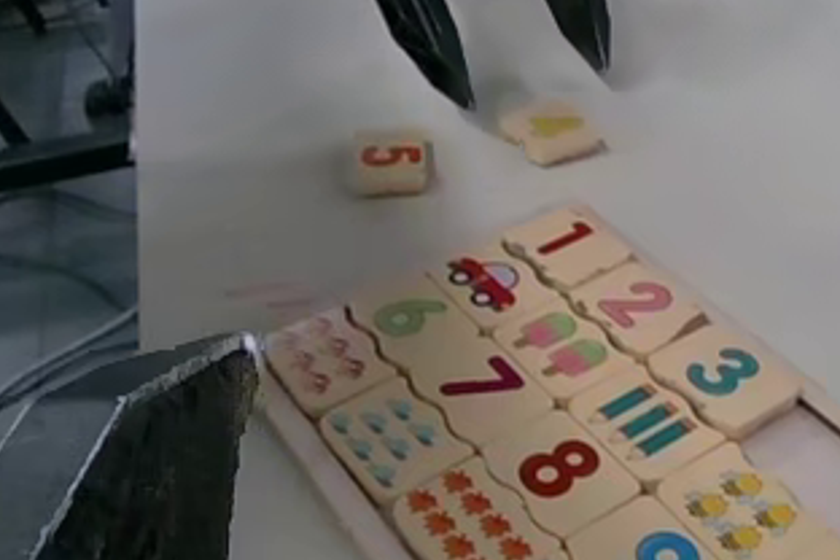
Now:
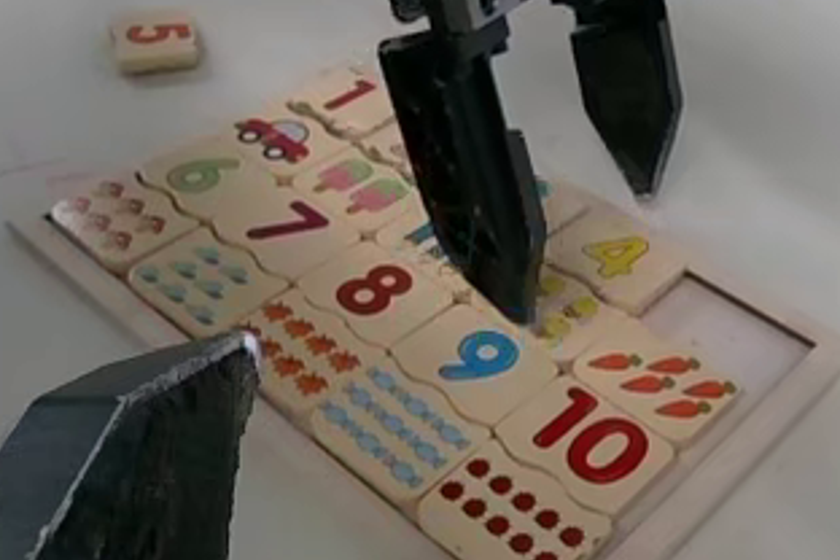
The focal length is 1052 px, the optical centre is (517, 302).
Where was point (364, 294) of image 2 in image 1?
[548, 472]
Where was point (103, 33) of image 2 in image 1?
[344, 152]
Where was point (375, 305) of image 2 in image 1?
[557, 486]
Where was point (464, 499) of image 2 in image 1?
out of view
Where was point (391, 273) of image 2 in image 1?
[579, 450]
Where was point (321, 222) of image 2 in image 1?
[517, 382]
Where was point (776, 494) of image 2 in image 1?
out of view
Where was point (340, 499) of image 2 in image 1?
out of view
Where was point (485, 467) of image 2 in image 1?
out of view
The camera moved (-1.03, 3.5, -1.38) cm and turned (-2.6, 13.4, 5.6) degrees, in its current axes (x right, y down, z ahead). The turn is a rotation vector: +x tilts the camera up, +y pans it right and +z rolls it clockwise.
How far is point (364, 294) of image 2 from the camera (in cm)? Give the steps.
Match in image 1: (548, 472)
Lens distortion: small
With the camera's turn undone = (548, 472) rotated by (2.6, -13.4, -5.6) degrees = (314, 434)
Shift in y = 434 − 294 = 140 px
Pixels from centre = 434 − 302 = 132 px
Depth = (focal length × move down − pixels from centre × move ahead) ÷ shift = (1052 × 3.5 − 132 × (-1.38)) ÷ 140 = (3682 − (-182.16)) ÷ 140 = 3864.16 ÷ 140 = 27.6 cm
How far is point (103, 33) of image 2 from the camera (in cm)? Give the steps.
Match in image 1: (344, 152)
Lens distortion: small
With the camera's turn undone = (344, 152) rotated by (2.6, -13.4, -5.6) degrees = (56, 122)
Shift in y = 122 − 33 = 89 px
Pixels from centre = 122 − 302 = -180 px
Depth = (focal length × move down − pixels from centre × move ahead) ÷ shift = (1052 × 3.5 − (-180) × (-1.38)) ÷ 89 = (3682 − 248.4) ÷ 89 = 3433.6 ÷ 89 = 38.6 cm
